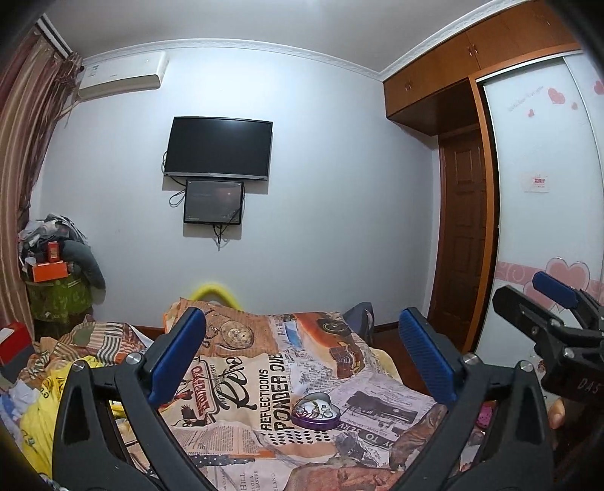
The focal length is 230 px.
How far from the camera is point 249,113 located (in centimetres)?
151.2

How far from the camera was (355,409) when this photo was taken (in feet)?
1.368

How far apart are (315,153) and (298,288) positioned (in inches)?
41.12

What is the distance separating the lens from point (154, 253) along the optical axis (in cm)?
139.2

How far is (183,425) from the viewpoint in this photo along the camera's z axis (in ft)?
1.028

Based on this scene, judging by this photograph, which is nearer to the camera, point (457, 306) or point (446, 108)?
point (446, 108)

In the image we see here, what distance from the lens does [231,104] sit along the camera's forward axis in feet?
4.797

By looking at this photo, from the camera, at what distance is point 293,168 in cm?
165.7

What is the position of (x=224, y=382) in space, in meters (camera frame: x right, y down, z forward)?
(-0.191, 0.338, 0.469)

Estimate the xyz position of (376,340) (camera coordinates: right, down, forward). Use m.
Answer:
(0.671, 0.888, 1.913)

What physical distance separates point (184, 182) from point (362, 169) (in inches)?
55.21

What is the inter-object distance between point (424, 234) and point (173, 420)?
2.394 metres

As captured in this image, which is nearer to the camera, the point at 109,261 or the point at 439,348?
the point at 439,348

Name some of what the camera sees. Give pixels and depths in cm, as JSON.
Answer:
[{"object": "heart-shaped box", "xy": [315, 407], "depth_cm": 41.2}, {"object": "bed", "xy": [242, 382], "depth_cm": 48.9}]

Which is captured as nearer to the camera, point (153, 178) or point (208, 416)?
point (208, 416)

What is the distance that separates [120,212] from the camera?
1279 millimetres

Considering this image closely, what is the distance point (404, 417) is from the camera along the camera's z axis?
0.356 metres

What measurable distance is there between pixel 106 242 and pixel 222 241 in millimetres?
938
